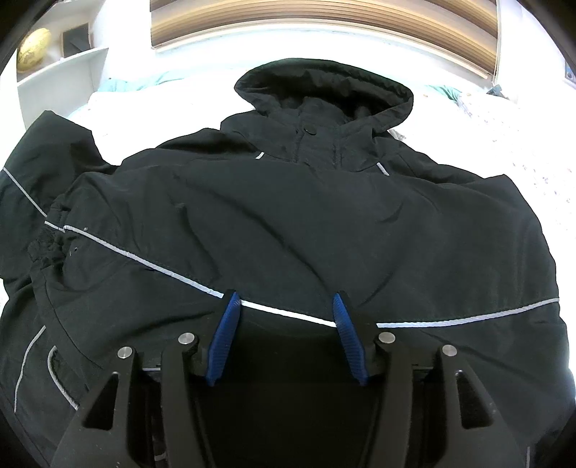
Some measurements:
**Question:** Tell me how far into the scene the point at column 382, row 141 sits, measured from the camera.
**Answer:** About 21.0 cm.

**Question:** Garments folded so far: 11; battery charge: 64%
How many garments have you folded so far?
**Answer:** I have folded 11 garments so far.

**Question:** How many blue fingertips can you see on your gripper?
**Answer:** Two

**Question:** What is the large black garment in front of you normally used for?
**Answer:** Wearing on the upper body

**Question:** how far the point at column 247, row 162 from the black hooded jacket at column 288, row 216
**Answer:** About 5.9 cm.

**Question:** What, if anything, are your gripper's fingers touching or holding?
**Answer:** Possibly touching black fabric

